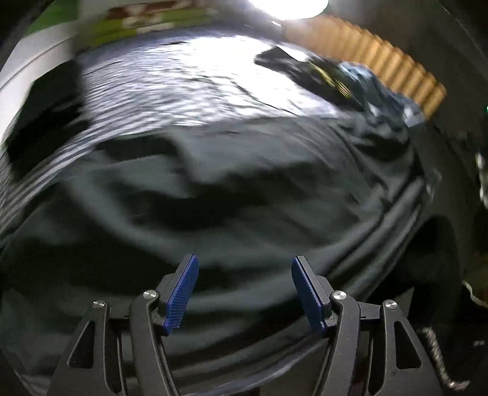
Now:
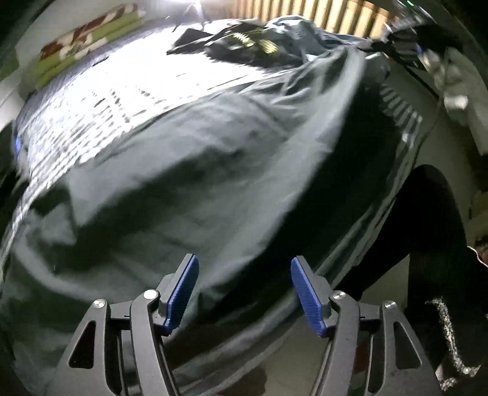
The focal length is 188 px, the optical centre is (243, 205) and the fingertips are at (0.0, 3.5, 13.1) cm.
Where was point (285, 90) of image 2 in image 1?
[359, 134]
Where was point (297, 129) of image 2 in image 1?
[368, 170]
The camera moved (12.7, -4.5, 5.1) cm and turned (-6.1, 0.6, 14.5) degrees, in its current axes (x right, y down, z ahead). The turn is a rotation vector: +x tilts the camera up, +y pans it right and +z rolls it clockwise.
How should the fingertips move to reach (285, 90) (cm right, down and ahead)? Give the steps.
Match in image 1: (359, 134)
Lens distortion: too large to triangulate
Depth ≈ 23.9 cm
Right of the camera ≈ 6.2 cm
Down from the camera ≈ -17.2 cm
Offset = (right, down, depth) - fingertips = (6.2, -17.2, 23.9) - (0.0, 3.5, 13.1) = (6.2, -20.7, 10.8) cm
Between the fingers? no
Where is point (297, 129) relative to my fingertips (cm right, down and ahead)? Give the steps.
Match in image 1: (368, 170)
Lens distortion: too large to triangulate
Depth ≈ 20.7 cm
Right of the camera ≈ 6.5 cm
Down from the camera ≈ -9.1 cm
Offset = (right, down, depth) - fingertips = (6.5, -9.1, 20.7) - (0.0, 3.5, 13.1) = (6.5, -12.6, 7.6) cm
Between the fingers? no
